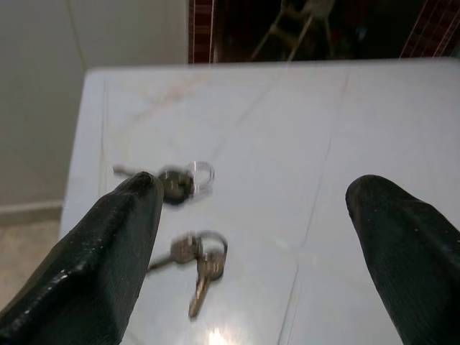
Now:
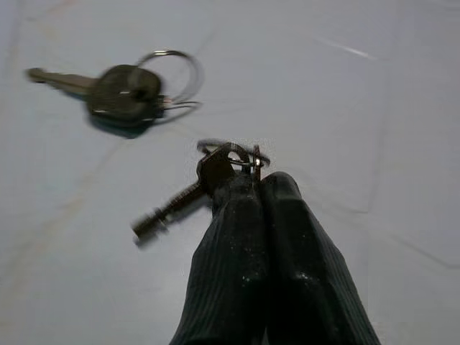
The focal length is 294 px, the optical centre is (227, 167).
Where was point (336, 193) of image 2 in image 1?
[284, 239]
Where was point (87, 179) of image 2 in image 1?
hidden
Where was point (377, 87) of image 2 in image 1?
[315, 182]
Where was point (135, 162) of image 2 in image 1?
[179, 220]
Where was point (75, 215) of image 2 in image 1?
hidden
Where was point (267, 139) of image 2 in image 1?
[249, 210]
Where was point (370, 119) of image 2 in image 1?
[308, 201]
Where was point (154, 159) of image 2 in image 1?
[189, 219]
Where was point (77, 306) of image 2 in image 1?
[155, 286]
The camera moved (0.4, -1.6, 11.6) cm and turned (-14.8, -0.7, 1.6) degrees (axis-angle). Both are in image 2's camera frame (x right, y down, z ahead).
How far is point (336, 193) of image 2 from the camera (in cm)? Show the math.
In image 1: (284, 239)
Lens distortion: small
With the camera's turn undone = (284, 239) rotated by (14.8, 0.7, -1.6) degrees = (287, 160)
Parallax in x = 287 − 336 = -49 px
Pixels from centre = 287 − 227 = 60 px
Depth = (focal length × move right − pixels from centre × move ahead) / parallax = (294 × 0.4 − 60 × 11.6) / (-49) = (117.6 − 696) / (-49) = -578.4 / (-49) = 11.8 cm
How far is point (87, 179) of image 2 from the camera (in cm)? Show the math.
In image 1: hidden, so can't triangulate
Estimated depth ≈ 11.9 cm
